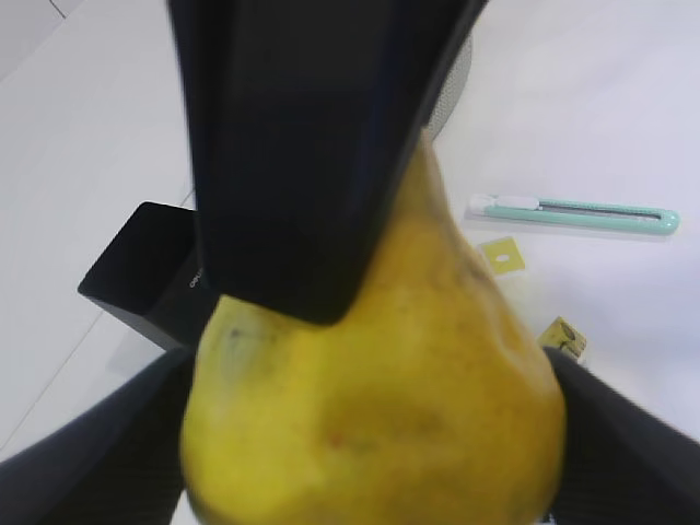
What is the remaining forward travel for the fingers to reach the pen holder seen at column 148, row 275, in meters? Around 0.199 m
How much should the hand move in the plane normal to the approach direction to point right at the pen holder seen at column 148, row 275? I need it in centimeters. Left 12.7 cm; down 6.3 cm
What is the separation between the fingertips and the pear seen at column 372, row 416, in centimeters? Around 4.8 cm
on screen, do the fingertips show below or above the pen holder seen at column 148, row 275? Below
